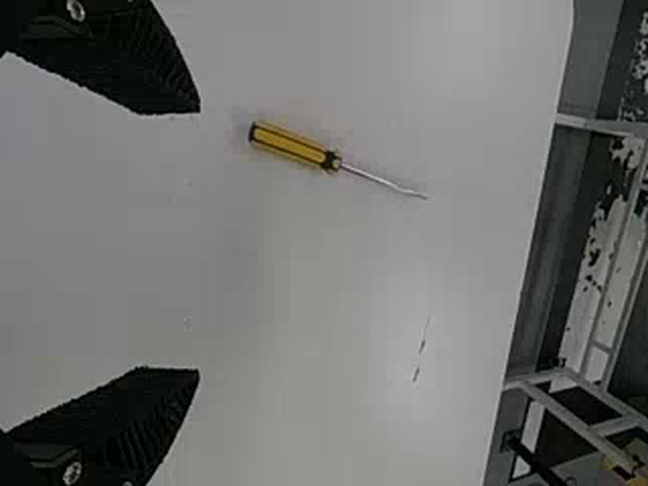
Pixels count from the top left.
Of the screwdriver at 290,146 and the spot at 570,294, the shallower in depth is the screwdriver at 290,146.
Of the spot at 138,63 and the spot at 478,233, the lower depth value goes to the spot at 138,63.
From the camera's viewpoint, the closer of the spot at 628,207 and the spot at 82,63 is the spot at 82,63.
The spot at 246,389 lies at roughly 42.5 centimeters from the camera.
